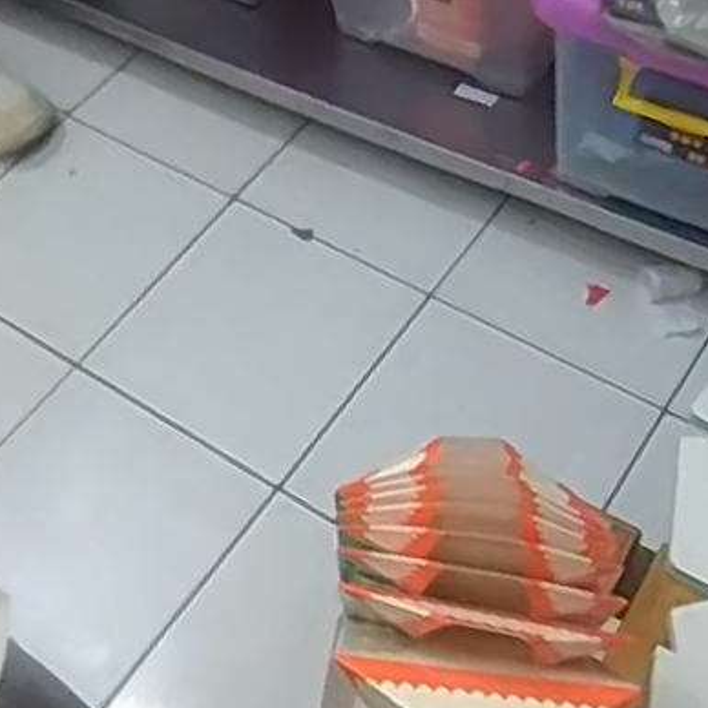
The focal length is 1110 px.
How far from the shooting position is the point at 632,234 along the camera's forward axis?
123.4cm

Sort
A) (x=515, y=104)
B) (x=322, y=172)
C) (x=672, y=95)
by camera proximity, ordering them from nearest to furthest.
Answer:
1. (x=672, y=95)
2. (x=515, y=104)
3. (x=322, y=172)

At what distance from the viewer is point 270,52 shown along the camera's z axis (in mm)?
1432

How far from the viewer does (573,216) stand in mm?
1262

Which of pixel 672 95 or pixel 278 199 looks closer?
pixel 672 95

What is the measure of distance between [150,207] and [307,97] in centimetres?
24.7

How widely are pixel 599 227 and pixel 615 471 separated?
0.29 meters

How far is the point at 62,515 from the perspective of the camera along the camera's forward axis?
118.9 cm

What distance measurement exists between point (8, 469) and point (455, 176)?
0.61 m

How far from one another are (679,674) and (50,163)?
109.8 cm

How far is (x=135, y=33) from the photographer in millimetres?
1496

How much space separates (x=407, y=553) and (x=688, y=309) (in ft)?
2.93

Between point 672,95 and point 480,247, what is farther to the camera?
point 480,247

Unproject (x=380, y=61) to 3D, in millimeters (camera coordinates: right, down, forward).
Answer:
(33, -365, 1373)

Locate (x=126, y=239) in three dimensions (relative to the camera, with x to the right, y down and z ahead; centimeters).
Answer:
(-28.0, -14.1, 137.1)

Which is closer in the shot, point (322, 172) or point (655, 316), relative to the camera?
point (655, 316)

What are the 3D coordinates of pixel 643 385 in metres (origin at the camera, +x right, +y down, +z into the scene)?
(0.319, 0.034, 1.231)

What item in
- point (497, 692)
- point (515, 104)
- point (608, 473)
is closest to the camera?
point (497, 692)

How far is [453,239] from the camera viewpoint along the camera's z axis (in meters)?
1.32

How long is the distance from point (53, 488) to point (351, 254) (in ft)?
1.44

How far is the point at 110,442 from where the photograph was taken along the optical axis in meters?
1.23

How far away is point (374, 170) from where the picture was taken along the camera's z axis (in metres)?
1.39

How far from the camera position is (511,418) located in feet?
3.88
